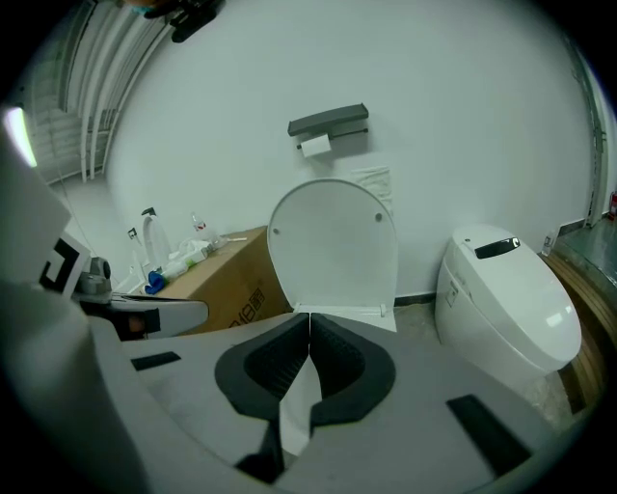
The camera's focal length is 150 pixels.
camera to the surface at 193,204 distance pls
Maybe 826mm.

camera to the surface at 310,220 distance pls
Maybe 373mm.

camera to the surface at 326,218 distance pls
Maybe 359mm.

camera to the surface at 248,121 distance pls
Maybe 520mm.

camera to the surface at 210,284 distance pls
Maybe 399mm.

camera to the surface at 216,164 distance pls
Maybe 655mm.

